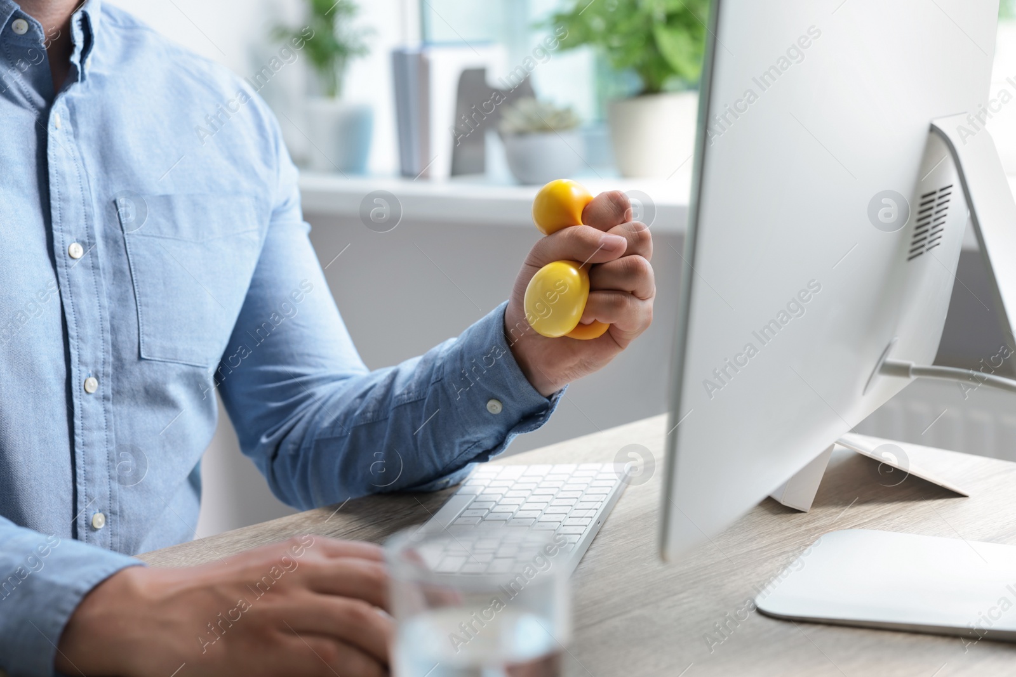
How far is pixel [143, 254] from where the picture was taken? ~49.3 inches
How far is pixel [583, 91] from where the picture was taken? ~91.4 inches
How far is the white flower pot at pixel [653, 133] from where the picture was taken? ~79.3 inches
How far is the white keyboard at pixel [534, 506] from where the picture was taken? ~44.1 inches
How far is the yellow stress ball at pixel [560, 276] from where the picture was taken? ~39.5 inches
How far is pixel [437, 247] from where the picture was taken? ~86.1 inches
